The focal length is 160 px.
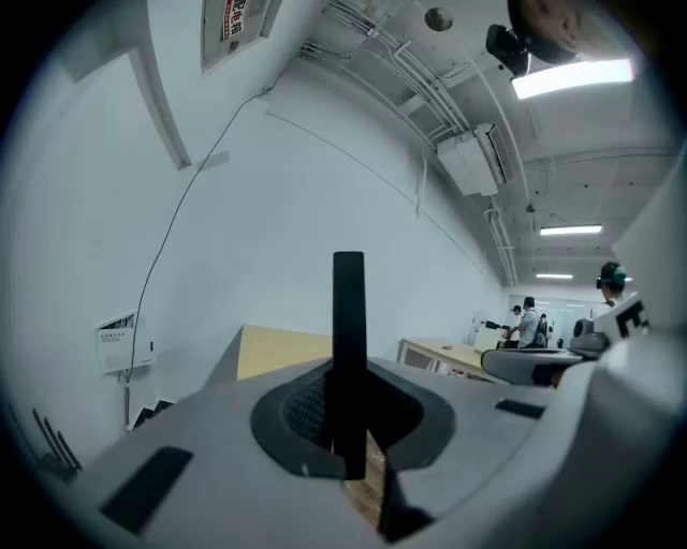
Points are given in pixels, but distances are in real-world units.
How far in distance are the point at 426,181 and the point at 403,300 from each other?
1.509 meters

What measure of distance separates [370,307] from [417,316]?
682 mm

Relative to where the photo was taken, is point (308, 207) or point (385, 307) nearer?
point (308, 207)

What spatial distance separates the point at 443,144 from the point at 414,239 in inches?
51.08

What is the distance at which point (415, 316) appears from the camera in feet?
5.249

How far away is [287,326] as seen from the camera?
0.937m

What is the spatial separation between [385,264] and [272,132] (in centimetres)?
132.2

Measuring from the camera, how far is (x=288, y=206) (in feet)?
3.040

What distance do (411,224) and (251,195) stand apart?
4.661ft

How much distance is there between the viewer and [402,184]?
4.814ft

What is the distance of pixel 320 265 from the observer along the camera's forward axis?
1.046m

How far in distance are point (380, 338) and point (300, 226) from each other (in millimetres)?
1102

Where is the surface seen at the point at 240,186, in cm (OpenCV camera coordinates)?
(-60.1, -51.5, 77.5)

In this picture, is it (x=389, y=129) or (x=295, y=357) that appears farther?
(x=389, y=129)

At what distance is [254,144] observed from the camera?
78.7 centimetres

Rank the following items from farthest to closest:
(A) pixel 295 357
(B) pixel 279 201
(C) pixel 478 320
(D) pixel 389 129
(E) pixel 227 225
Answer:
(C) pixel 478 320, (D) pixel 389 129, (B) pixel 279 201, (E) pixel 227 225, (A) pixel 295 357

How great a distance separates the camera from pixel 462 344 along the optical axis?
1.632 meters

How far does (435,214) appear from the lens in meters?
1.807

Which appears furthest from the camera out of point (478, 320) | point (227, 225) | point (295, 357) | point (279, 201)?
point (478, 320)

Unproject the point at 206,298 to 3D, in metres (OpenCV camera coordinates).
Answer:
(-0.734, 0.128, 0.703)

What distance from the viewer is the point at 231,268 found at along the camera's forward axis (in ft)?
2.540

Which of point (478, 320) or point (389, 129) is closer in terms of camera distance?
point (389, 129)

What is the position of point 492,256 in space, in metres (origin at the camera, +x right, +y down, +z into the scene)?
(4.038, -0.491, 3.522)
